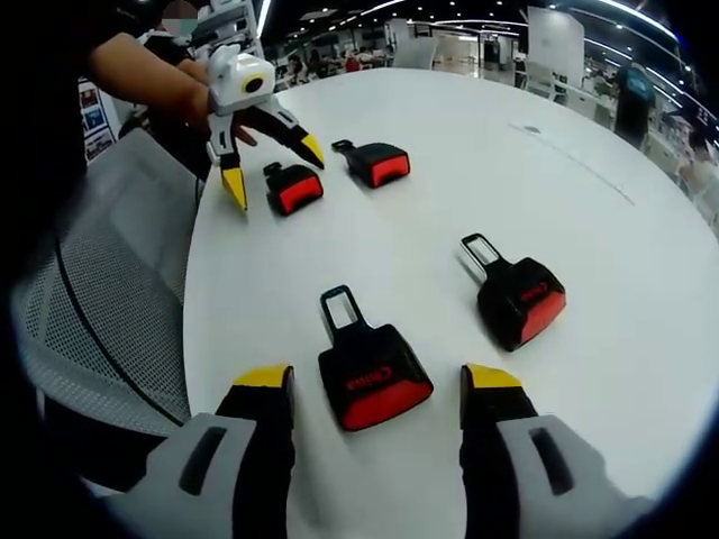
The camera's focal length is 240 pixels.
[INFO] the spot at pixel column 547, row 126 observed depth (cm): 34.9
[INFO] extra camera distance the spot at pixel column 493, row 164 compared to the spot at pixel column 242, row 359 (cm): 10.6
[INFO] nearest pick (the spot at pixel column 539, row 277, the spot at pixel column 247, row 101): spot at pixel column 539, row 277
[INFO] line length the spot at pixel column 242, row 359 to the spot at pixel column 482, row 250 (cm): 19.2
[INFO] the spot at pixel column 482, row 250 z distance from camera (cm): 16.4
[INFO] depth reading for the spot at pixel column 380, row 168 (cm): 22.7
